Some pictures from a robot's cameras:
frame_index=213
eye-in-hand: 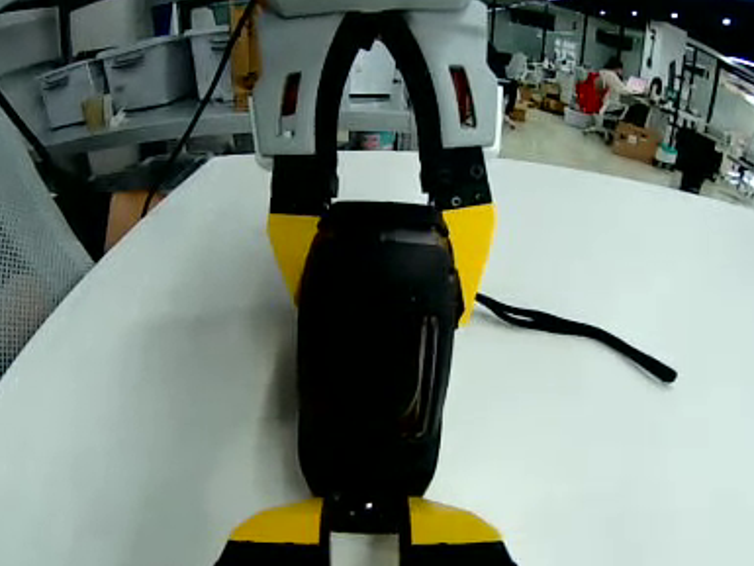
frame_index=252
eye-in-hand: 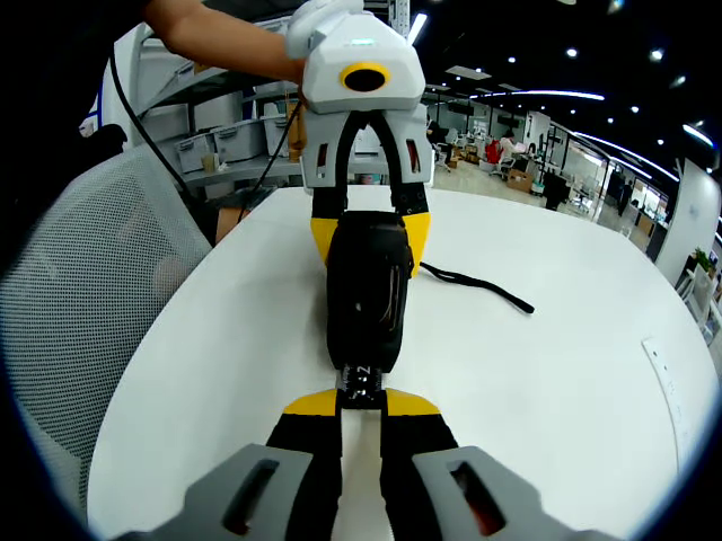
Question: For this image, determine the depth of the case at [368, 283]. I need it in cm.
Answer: 11.7

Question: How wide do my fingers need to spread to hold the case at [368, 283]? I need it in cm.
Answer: 4.1

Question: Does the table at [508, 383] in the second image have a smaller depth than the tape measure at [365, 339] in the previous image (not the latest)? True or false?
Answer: false

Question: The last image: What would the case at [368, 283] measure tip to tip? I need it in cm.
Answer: 8.9

